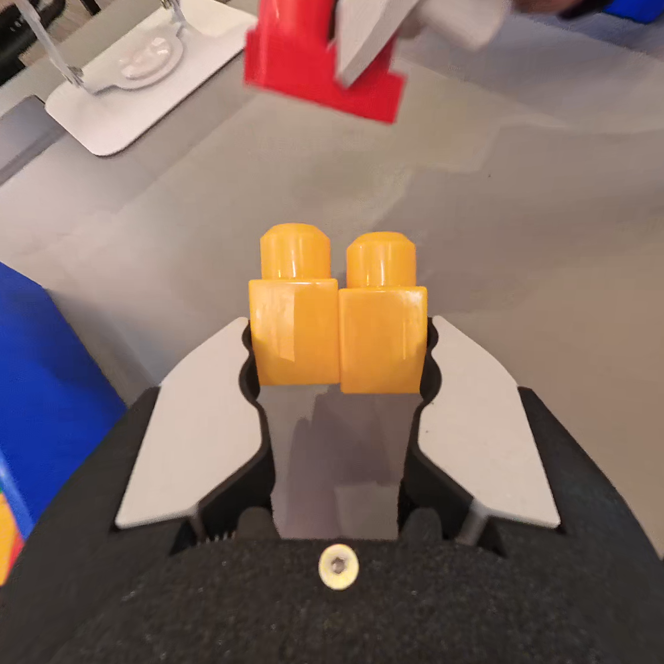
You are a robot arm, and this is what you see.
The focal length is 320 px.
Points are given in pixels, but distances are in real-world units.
direct distance the spot at [289, 177]–the spot at [169, 450] - 0.249 meters.
the spot at [289, 177] camera distance - 0.270 meters.
the spot at [288, 103] depth from viewpoint - 0.305 meters.
